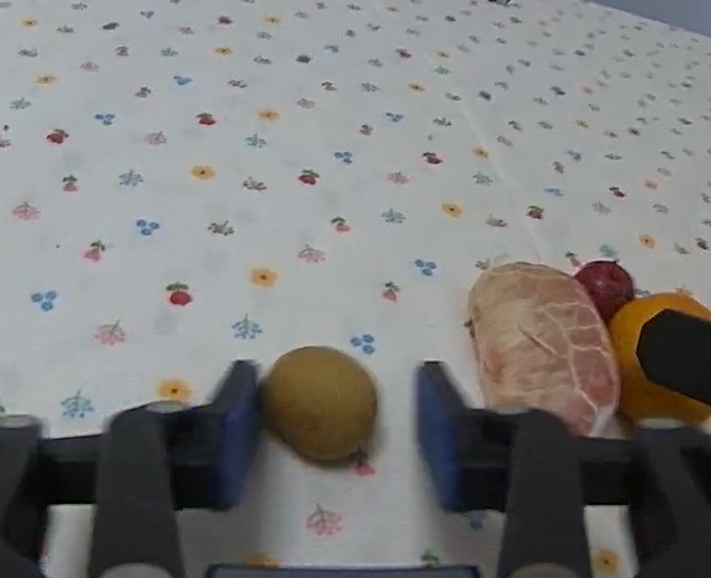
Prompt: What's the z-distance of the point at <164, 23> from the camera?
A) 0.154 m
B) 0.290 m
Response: B)

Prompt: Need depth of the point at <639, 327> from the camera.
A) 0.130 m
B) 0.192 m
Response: B)

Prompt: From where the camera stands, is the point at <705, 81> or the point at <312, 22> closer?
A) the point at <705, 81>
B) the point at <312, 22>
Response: B)

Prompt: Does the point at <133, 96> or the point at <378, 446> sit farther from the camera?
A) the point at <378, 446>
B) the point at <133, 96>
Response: B)

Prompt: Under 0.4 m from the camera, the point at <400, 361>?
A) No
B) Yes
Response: B)

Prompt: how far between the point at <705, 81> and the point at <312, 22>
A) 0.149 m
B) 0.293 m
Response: B)

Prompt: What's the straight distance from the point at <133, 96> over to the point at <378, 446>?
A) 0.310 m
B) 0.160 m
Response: B)

